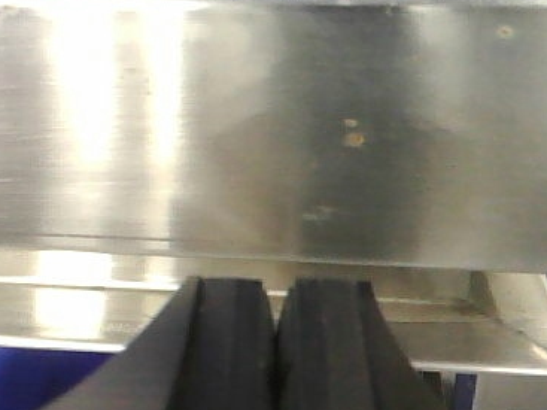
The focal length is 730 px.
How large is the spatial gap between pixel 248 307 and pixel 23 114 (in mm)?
127

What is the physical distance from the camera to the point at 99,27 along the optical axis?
197mm

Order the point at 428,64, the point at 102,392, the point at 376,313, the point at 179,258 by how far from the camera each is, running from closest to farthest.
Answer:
the point at 102,392 < the point at 376,313 < the point at 428,64 < the point at 179,258

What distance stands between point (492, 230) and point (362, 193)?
0.038 meters

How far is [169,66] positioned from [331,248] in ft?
0.226

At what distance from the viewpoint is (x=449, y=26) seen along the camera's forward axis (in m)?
0.187

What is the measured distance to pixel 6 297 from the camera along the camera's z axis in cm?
24.2

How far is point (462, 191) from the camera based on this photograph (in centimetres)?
20.2

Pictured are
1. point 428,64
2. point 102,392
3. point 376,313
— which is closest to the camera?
point 102,392

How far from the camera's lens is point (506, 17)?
0.610 ft

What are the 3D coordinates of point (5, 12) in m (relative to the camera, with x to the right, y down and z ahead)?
(-0.073, -0.052, 0.197)

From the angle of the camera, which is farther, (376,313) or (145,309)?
(145,309)

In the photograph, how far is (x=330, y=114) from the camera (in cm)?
19.6

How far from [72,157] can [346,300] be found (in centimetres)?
12.8

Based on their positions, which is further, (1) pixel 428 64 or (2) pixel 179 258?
(2) pixel 179 258

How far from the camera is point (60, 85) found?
0.201 meters

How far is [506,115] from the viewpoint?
0.633ft

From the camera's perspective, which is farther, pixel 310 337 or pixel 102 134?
pixel 102 134

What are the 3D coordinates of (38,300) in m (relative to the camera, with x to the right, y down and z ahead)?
(-0.077, 0.031, 0.240)

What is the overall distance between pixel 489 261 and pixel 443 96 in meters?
0.051

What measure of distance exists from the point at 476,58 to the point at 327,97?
3.9cm

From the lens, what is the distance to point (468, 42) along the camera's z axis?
18.9 centimetres

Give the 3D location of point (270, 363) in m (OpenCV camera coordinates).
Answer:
(0.000, 0.020, 0.094)
